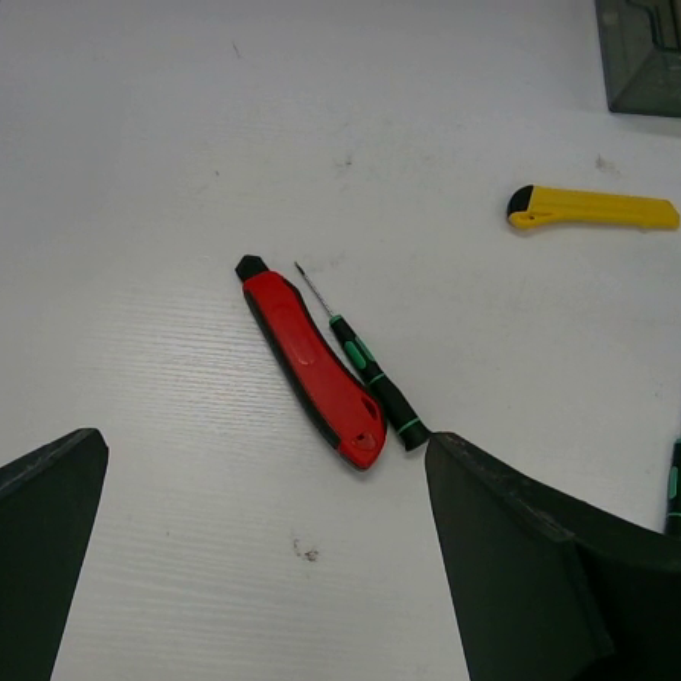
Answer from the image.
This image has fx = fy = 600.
> 20 centimetres forward along the gripper axis — would that still leave it short of the red-handled cutter? Reply YES or NO.
NO
> What is the lateral distance, with direction, from the gripper tips to the yellow utility knife (centimeters)? Roughly is fine. Positive means right.
+22
> Straight-line distance, gripper fingertips to the black-green screwdriver (centimeters)? Roughly is fine.
22
> What distance is the yellow utility knife from the camera at (centimeters)? Roughly is fine.
41
> Would you say the red-handled cutter is left or right of the gripper?
right
